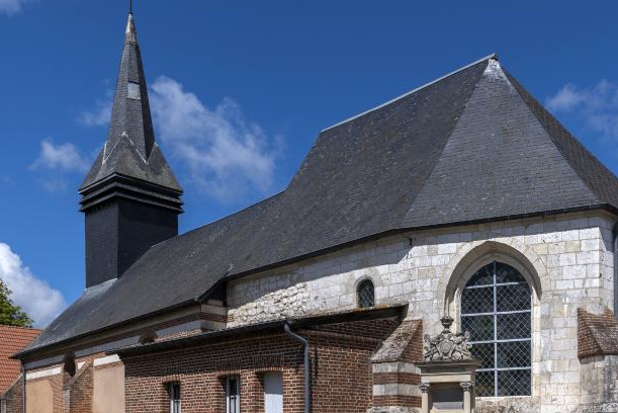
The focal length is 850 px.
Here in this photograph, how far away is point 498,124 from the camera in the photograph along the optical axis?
17.5 metres

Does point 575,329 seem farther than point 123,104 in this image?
No

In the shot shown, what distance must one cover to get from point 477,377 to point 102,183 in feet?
61.2

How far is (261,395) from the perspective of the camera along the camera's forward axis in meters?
15.4

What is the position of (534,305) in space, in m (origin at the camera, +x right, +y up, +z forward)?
(4.04, -1.77, 14.99)

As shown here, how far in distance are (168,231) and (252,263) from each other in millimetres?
11643

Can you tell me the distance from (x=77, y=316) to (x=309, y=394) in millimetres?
16430

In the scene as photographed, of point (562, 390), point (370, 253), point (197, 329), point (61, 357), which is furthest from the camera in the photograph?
point (61, 357)

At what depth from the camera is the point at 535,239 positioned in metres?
15.1

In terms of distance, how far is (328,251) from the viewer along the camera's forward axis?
17.8 meters

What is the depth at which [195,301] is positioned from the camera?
20269 millimetres

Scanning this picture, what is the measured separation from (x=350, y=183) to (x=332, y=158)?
8.29 ft

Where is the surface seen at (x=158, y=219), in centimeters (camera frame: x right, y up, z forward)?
(-549, -47, 3105)

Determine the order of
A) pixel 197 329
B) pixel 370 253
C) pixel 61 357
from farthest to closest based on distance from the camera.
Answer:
pixel 61 357 → pixel 197 329 → pixel 370 253

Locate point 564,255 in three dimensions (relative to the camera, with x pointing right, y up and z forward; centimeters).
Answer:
(453, -87, 1484)

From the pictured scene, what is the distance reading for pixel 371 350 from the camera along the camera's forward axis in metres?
15.6

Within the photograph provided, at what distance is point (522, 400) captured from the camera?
14.7 meters

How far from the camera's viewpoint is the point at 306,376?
47.4ft

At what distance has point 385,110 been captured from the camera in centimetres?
2184

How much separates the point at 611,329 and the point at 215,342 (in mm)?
7280

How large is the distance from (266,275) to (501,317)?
630 cm

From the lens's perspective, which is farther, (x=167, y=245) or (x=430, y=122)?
(x=167, y=245)
